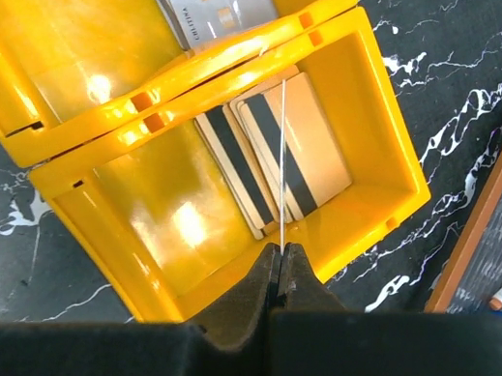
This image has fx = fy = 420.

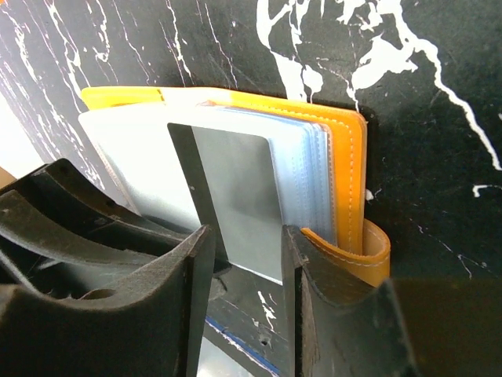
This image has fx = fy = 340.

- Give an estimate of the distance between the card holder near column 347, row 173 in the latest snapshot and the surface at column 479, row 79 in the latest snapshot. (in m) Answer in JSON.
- {"answer_m": 0.046}
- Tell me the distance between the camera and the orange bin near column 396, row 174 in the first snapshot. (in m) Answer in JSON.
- {"answer_m": 0.248}
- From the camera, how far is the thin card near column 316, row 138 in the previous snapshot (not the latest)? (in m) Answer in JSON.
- {"answer_m": 0.283}
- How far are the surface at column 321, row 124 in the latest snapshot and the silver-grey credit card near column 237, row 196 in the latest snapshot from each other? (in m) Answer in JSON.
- {"answer_m": 0.059}
